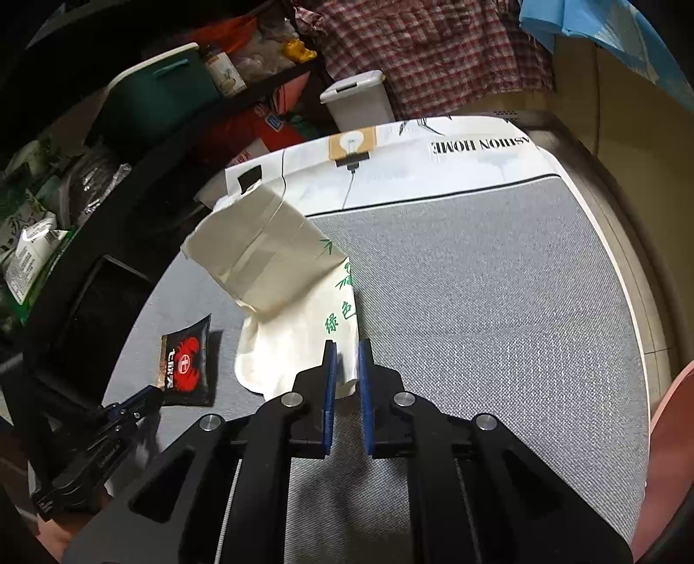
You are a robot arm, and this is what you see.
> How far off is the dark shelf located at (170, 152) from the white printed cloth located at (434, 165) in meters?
0.372 metres.
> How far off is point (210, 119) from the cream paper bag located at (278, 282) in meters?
0.410 metres.
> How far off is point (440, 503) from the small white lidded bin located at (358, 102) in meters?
0.858 metres.
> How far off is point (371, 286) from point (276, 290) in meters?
0.062 metres.
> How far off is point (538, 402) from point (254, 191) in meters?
0.176 metres.
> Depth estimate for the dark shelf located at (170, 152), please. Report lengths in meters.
0.303 metres.
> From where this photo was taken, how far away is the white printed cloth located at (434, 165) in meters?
0.226 metres.
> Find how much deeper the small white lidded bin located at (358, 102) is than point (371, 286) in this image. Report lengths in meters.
0.486 metres.
